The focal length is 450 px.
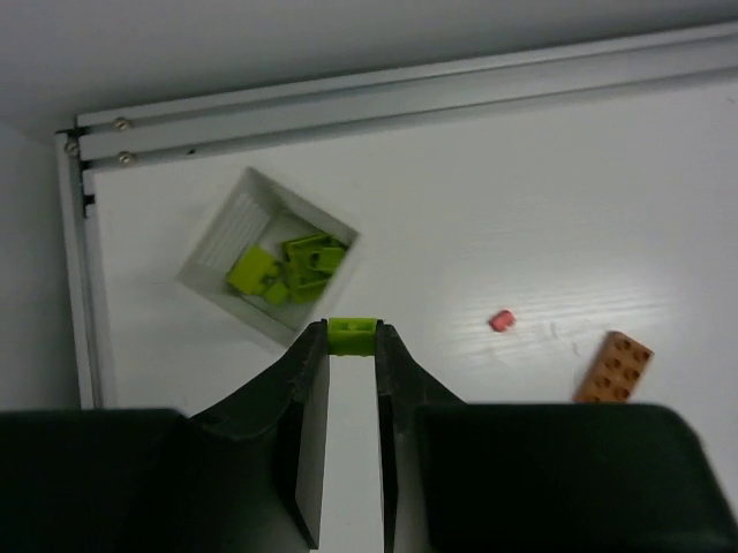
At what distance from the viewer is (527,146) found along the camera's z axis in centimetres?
36.2

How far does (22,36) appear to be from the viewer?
11.95 inches

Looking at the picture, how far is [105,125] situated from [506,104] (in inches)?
13.41

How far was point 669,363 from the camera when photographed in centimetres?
34.8

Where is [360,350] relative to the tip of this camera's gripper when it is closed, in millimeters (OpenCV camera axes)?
(3, 4, -12)

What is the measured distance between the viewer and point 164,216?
0.351m

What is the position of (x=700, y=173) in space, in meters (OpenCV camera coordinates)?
(0.265, -0.084, 0.362)

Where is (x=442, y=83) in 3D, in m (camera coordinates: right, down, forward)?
(0.059, -0.165, 0.384)

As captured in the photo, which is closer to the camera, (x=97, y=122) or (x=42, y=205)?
(x=97, y=122)

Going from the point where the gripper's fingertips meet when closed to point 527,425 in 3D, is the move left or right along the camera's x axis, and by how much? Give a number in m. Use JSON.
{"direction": "right", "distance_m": 0.018}

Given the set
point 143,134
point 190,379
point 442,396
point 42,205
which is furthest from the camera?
point 42,205

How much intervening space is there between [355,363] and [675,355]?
0.816ft

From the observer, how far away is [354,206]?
0.355 meters

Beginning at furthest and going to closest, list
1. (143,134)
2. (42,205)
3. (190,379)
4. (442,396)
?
(42,205)
(143,134)
(190,379)
(442,396)

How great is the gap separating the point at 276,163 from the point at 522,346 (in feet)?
0.787

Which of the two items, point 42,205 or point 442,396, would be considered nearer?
point 442,396

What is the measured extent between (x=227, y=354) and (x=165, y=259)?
0.088 metres

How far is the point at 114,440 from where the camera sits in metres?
0.032

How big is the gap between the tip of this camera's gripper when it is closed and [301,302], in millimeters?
190

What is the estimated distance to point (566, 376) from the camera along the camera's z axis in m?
0.346

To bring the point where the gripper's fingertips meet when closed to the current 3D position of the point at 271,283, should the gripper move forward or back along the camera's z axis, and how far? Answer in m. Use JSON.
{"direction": "forward", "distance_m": 0.183}

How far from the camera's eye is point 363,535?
1.090 ft

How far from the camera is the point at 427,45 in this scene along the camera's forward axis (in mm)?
378

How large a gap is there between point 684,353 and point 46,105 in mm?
563

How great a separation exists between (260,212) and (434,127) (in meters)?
0.157

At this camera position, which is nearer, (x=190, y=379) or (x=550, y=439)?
(x=550, y=439)

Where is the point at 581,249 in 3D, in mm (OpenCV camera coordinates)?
(164, -22, 355)
